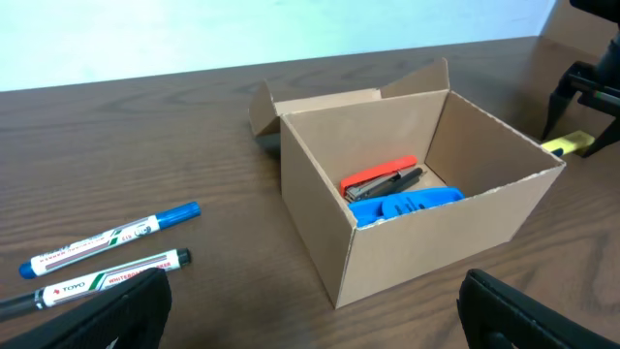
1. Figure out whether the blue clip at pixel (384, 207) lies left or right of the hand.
right
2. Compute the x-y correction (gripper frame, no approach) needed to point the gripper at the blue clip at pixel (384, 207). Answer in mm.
right by 66 mm, down by 82 mm
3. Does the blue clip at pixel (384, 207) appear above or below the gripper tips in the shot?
above
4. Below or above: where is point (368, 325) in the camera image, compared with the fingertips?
below
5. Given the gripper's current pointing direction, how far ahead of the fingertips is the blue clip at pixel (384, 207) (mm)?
approx. 176 mm
